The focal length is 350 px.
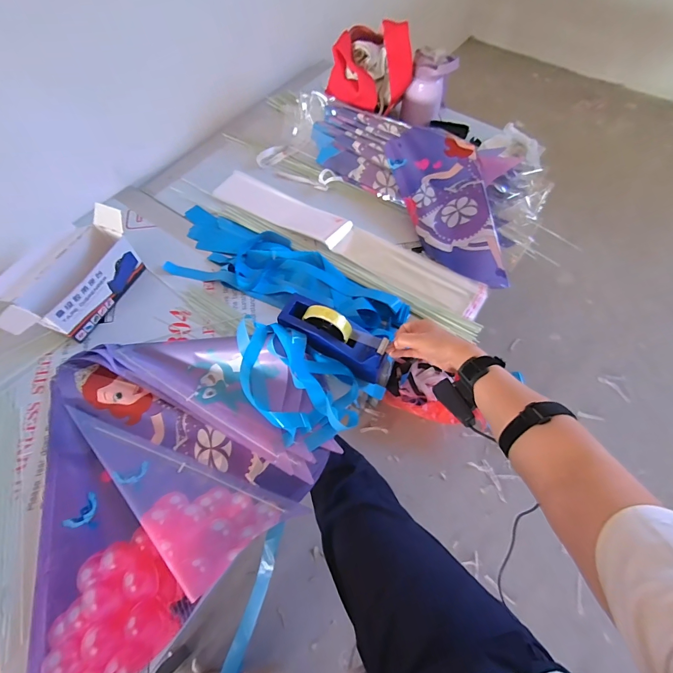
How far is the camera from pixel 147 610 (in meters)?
0.507

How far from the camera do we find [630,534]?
246 millimetres

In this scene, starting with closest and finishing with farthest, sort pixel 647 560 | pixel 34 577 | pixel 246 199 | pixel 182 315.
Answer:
pixel 647 560 < pixel 34 577 < pixel 182 315 < pixel 246 199

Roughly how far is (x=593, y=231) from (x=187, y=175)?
156.7 centimetres

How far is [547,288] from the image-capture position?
1.290 m

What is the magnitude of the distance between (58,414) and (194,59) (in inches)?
41.36

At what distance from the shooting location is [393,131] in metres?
0.906

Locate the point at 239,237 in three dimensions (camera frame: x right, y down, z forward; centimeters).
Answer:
(-23.0, -23.3, 83.7)

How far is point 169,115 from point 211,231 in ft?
1.594

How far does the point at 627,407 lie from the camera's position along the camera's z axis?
113.2 centimetres

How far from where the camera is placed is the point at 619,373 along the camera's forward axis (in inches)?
46.88

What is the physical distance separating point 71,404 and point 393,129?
3.087ft

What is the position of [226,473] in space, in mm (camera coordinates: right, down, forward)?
(-185, 230, 594)

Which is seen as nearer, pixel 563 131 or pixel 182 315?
pixel 182 315

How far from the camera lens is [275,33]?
1195 mm

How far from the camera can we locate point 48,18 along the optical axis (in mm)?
807

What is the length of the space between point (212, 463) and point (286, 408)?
0.152m

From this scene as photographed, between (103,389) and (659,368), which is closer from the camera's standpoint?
(103,389)

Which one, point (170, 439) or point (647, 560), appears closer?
point (647, 560)

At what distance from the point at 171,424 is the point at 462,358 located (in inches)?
19.62

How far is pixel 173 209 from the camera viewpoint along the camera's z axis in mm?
888

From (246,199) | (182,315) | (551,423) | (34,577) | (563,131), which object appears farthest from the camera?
(563,131)

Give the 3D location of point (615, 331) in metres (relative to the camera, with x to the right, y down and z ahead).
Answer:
(0.991, -0.018, 1.254)
